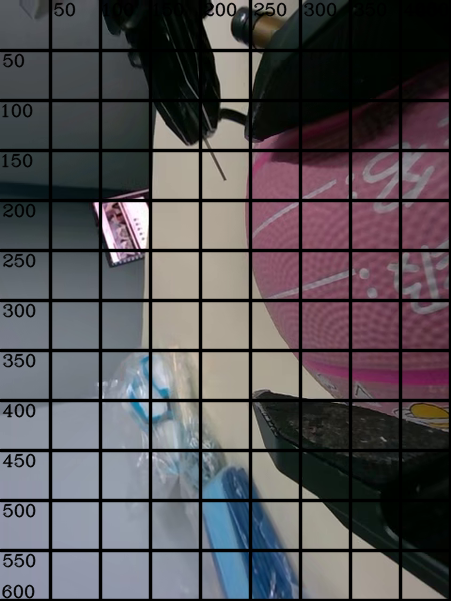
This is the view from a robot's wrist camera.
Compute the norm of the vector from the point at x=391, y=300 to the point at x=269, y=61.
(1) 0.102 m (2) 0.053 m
2

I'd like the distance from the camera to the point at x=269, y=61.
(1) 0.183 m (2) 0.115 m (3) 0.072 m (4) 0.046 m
3

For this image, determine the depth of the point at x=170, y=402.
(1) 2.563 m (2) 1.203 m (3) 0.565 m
3

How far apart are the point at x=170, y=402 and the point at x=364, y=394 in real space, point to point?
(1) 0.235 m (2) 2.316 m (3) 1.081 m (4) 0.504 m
4

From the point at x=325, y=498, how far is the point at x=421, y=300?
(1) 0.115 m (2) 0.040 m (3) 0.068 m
2

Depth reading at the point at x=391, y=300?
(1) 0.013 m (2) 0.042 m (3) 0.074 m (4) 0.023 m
3

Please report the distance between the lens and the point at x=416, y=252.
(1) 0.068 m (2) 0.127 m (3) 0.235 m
1

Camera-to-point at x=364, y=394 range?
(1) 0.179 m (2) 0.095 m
2

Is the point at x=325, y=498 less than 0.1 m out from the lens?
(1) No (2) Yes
2

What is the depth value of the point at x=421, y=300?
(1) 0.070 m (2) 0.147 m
1

